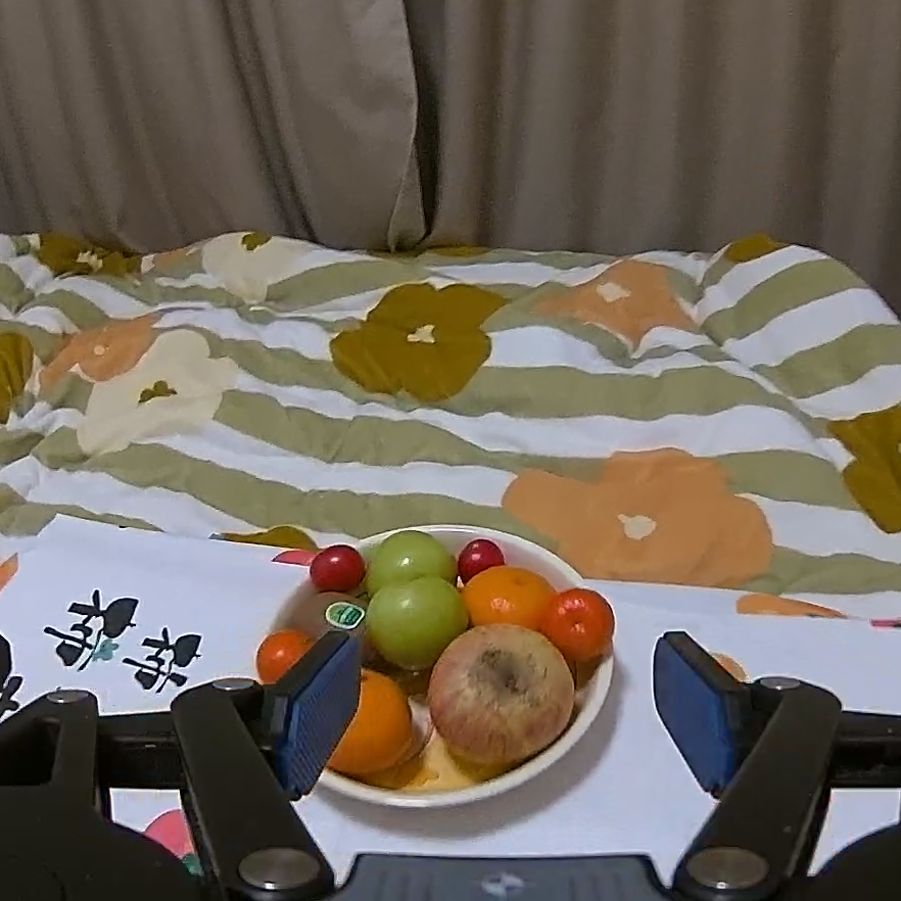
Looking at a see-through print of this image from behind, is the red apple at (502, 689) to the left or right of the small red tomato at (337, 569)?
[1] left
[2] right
1
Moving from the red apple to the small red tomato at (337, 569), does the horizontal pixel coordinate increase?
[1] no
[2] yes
1
